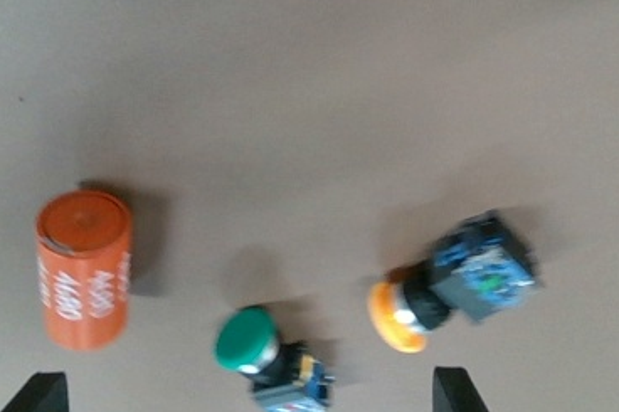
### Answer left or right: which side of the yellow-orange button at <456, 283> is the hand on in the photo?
left

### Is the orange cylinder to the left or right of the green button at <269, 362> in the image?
left

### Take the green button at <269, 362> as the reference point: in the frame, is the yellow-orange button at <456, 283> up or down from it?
up

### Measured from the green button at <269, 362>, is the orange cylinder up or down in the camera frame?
up

